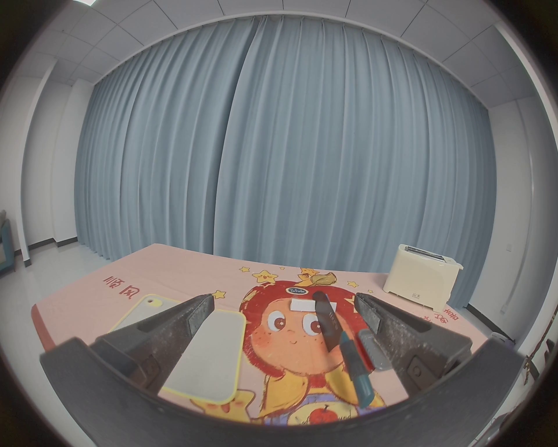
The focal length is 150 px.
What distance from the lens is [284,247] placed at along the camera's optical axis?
1.079 metres

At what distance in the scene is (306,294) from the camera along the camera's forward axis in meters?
0.418

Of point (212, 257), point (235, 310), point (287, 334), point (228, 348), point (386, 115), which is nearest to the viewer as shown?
point (228, 348)

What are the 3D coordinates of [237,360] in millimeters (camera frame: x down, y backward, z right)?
(227, -195, -69)

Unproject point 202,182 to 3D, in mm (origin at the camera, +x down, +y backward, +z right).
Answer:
(-298, -1016, -555)

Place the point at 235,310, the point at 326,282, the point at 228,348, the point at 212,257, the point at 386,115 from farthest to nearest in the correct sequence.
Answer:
1. the point at 386,115
2. the point at 212,257
3. the point at 326,282
4. the point at 235,310
5. the point at 228,348

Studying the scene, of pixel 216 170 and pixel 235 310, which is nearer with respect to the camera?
pixel 235 310

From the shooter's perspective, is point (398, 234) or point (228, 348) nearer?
point (228, 348)

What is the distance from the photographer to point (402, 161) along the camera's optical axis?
0.905 m

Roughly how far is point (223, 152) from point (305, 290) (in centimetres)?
97.2

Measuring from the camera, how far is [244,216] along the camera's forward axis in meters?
1.042

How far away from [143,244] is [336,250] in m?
1.759

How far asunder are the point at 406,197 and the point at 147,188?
2159 mm

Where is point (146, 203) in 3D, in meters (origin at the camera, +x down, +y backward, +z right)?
(-0.183, -1.106, -1.201)

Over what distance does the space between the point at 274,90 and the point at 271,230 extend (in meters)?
1.021

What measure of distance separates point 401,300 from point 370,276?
0.580ft

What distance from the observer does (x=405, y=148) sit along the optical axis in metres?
0.879

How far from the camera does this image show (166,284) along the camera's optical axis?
35.1cm

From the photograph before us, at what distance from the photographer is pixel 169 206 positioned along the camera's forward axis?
109.3 cm

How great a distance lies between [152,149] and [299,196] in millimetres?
1336

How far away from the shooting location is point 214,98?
2.955 feet

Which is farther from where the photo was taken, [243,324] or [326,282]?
[326,282]

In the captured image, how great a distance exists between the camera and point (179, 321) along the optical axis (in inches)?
2.41
